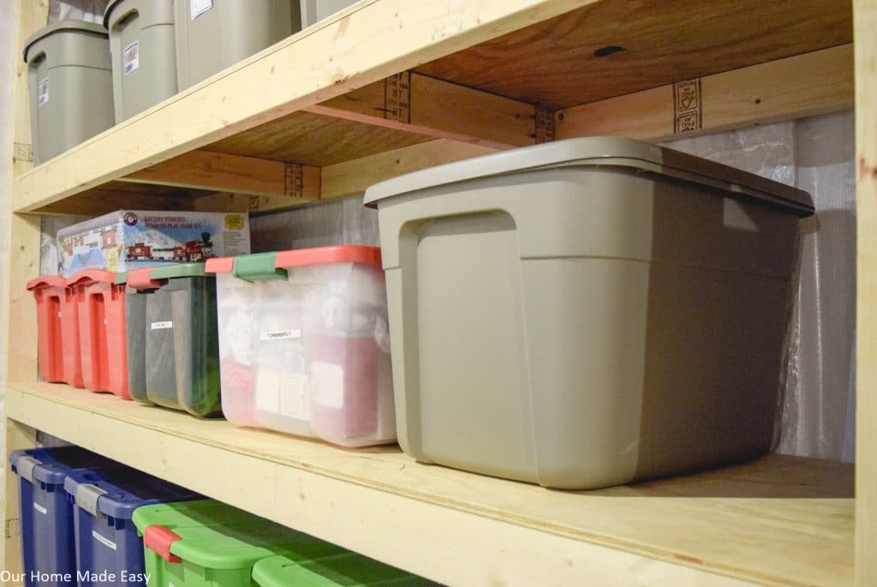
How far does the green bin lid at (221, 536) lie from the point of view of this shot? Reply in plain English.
In this image, the depth of the green bin lid at (221, 536) is roughly 2.2 m.

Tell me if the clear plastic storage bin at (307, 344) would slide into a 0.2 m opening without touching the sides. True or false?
false

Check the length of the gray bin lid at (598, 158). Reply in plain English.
The longest measurement of the gray bin lid at (598, 158) is around 0.6 m.

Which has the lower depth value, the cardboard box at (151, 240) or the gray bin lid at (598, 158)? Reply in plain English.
In the depth comparison of the cardboard box at (151, 240) and the gray bin lid at (598, 158), the closer one is the gray bin lid.

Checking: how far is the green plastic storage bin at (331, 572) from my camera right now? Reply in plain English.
From the viewpoint of this photo, the green plastic storage bin at (331, 572) is 2.0 m away.

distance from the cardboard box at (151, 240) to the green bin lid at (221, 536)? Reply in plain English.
distance from the cardboard box at (151, 240) to the green bin lid at (221, 536) is roughly 0.9 m

